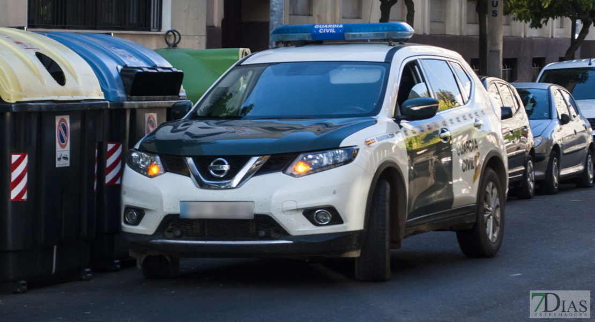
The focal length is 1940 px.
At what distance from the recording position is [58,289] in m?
13.7

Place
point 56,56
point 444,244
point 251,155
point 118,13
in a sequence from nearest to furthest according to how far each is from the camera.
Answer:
point 251,155
point 56,56
point 444,244
point 118,13

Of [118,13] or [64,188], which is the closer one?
[64,188]

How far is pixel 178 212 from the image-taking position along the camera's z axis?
1249 centimetres

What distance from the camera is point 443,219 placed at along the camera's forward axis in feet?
48.4

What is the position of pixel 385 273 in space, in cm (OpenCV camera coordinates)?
(59, 76, 1303)

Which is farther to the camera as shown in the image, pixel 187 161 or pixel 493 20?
pixel 493 20

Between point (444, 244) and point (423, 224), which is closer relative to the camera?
point (423, 224)

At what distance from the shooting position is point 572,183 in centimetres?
3272

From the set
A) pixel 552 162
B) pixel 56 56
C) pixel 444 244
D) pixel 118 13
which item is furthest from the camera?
pixel 118 13

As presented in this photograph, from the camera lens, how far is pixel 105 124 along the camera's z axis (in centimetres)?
1496

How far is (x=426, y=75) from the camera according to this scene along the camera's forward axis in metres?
15.2

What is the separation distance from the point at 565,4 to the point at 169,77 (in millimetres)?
35350

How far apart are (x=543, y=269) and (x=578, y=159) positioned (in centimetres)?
1515

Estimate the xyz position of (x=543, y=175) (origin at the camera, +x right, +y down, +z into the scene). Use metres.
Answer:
(3.46, 0.21, 27.29)

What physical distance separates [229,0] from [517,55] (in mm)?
23966

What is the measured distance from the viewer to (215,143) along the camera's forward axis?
40.9ft

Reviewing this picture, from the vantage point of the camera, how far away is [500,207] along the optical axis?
16.6 metres

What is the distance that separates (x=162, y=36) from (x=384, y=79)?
2156cm

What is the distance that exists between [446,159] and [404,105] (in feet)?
4.07

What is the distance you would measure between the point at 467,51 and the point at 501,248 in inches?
1700

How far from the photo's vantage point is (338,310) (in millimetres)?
11587

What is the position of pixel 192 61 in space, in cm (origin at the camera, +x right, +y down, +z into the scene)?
(-118, -111, 2188)
